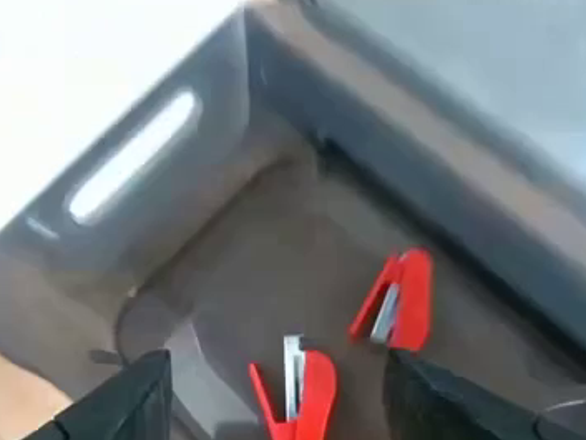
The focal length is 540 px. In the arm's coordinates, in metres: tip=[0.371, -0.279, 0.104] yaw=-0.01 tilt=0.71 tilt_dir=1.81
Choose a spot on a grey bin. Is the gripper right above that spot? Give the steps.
Grey bin: pixel (357, 311)
Spot straight below the gripper: (313, 405)
Gap right in the picture ~ 0.018 m
Gap up in the picture ~ 0.037 m
Picture right, in the arm's axes = (cos(yaw), sin(yaw)) = (cos(-0.01), sin(-0.01)) = (1.000, -0.010)
Picture up, in the arm's axes = (-sin(yaw), cos(yaw)) = (0.010, 1.000)
Move = gap right * picture right + gap up * picture up = 0.018 * (1.000, -0.010) + 0.037 * (0.010, 1.000) = (0.018, 0.037) m
Goal = tip + move = (0.371, -0.279) + (0.018, 0.037) = (0.389, -0.242) m
Length of the move = sqrt(0.018**2 + 0.037**2) = 0.041 m
Lined up (within 0.02 m)? 0.041 >= 0.02, so no
